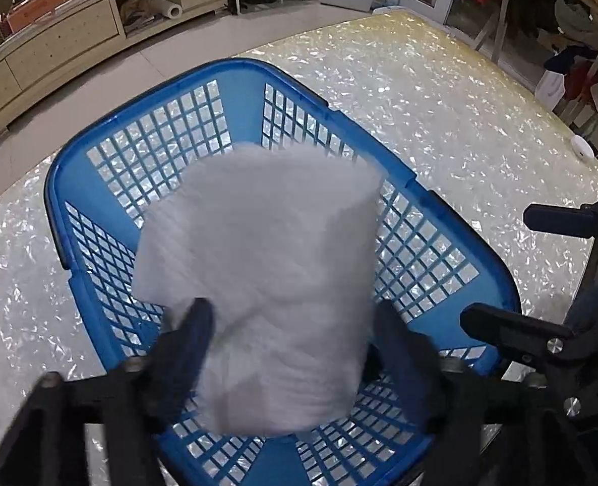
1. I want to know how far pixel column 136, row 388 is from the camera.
~6.7 cm.
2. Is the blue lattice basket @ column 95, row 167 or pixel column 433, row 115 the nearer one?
The blue lattice basket @ column 95, row 167.
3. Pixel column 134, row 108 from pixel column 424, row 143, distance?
~32.2 cm.
